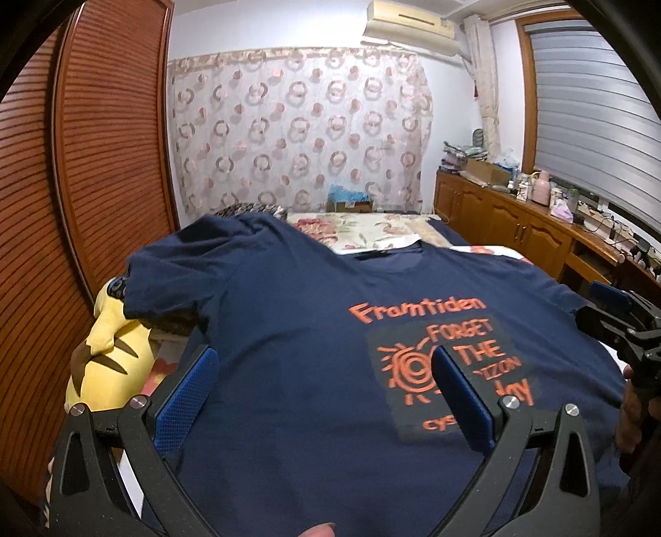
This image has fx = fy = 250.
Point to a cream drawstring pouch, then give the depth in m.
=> I can't find the cream drawstring pouch in this picture.
What's the distance to the navy T-shirt at (298, 331) from the camera position? Tell me briefly.
=> Depth: 0.25 metres.
Which sits further from the lens, the spot at (410, 209) or the spot at (236, 287)? Tell me briefly.
=> Looks like the spot at (410, 209).
